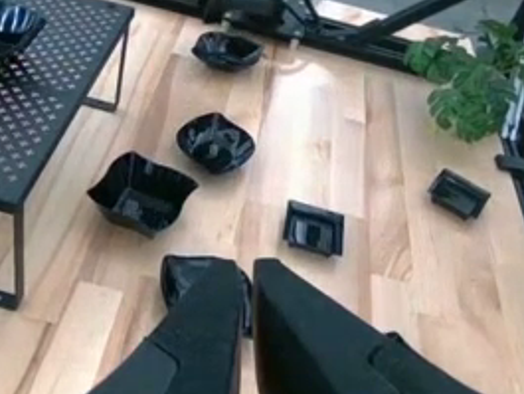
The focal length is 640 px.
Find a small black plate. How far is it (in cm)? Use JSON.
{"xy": [311, 224], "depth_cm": 67.1}
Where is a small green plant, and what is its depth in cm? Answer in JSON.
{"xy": [477, 78], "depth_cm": 80.8}
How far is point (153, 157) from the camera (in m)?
0.714
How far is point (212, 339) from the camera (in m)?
0.075
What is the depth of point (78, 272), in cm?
57.8
